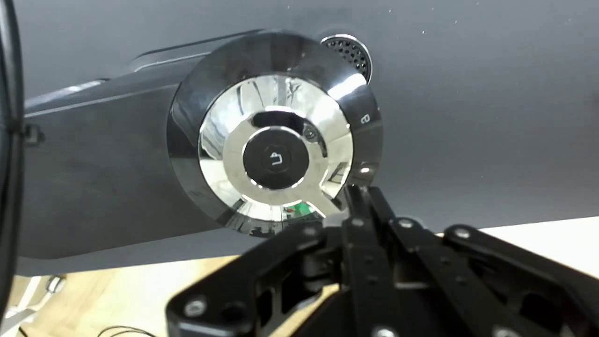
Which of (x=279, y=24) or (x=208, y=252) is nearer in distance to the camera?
(x=279, y=24)

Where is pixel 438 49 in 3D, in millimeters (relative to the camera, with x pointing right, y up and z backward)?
(195, 171, -487)

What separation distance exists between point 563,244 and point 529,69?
1.348 feet

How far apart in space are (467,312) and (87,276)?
1.865 meters

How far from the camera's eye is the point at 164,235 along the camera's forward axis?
0.246 meters

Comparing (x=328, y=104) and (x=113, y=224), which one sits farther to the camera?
(x=113, y=224)

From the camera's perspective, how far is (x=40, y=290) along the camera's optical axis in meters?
1.322

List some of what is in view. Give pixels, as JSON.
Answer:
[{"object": "mirror-shiny chrome-look ring", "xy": [276, 94]}]

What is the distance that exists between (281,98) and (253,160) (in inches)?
1.62

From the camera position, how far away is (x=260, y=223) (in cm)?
23.4

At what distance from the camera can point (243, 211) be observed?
22.9cm

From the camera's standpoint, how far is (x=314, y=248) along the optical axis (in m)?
0.117

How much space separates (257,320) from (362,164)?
15.1 cm

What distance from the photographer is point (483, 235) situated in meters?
0.120

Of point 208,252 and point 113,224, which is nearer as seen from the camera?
point 113,224

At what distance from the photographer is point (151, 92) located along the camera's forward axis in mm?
206

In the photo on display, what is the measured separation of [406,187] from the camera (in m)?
0.578

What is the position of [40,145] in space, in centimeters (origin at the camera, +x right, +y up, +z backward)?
(-16.4, 1.6, -21.6)
